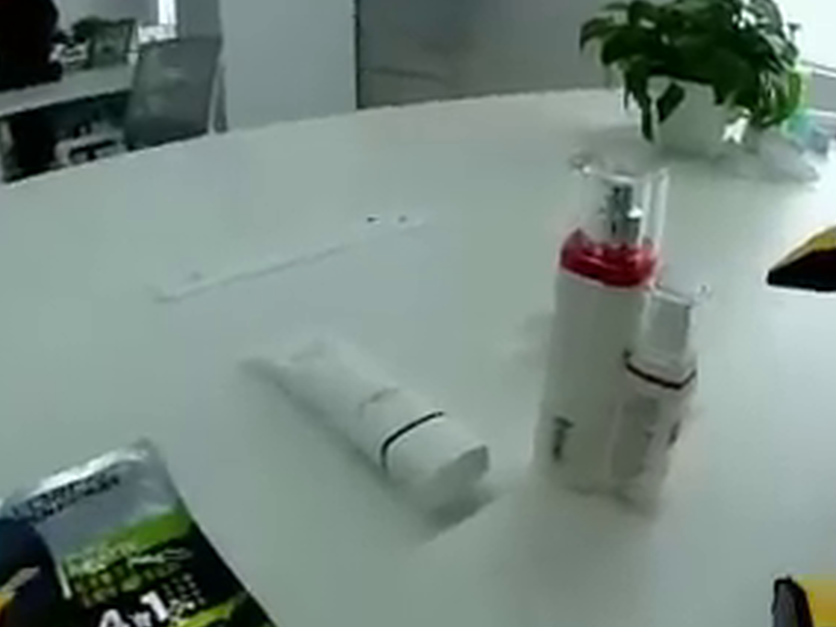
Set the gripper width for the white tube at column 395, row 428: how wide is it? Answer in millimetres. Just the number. 40
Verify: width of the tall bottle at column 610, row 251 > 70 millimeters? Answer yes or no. No.
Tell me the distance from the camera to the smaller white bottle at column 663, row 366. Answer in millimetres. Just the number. 248
